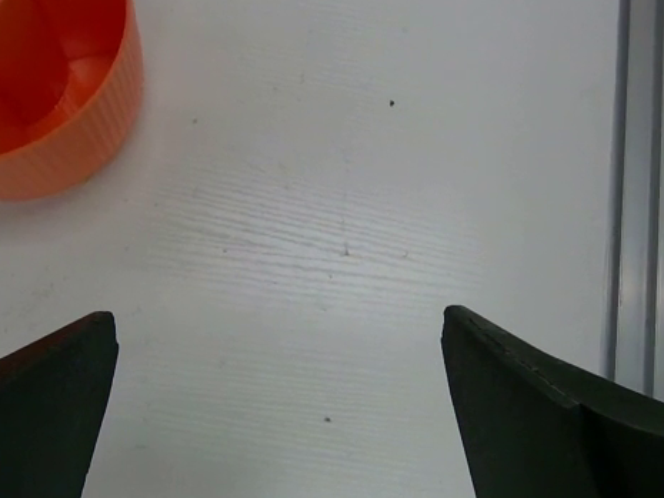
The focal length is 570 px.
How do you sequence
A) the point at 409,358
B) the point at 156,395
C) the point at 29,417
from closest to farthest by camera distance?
1. the point at 29,417
2. the point at 156,395
3. the point at 409,358

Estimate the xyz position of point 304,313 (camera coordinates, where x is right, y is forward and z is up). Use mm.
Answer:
(-17, 340, -39)

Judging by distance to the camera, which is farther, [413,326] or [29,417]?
[413,326]

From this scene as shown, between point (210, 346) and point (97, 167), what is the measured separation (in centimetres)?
11.9

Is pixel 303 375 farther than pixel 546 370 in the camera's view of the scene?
Yes

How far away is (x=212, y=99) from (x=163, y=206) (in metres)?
0.075

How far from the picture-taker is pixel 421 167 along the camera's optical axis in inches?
14.62

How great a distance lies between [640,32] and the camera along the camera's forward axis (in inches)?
17.12

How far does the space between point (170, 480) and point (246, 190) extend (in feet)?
0.567

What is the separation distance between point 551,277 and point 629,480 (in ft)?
1.084

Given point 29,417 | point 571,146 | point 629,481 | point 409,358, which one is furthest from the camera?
point 571,146

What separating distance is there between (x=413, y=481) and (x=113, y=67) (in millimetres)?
278

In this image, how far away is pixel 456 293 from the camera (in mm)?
362

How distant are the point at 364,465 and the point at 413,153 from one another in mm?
197

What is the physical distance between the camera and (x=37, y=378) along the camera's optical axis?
10.1 cm

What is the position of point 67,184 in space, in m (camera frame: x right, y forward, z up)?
(-0.144, 0.299, 0.035)

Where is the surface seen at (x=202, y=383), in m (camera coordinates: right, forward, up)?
(-0.075, 0.321, -0.077)

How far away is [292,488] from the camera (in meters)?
0.322

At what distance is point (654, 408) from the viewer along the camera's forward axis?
3.27 inches

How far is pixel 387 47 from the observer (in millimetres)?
381

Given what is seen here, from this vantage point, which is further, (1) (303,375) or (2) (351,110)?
(2) (351,110)

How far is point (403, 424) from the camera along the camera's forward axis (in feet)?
1.121

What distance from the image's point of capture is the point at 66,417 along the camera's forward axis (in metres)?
0.114
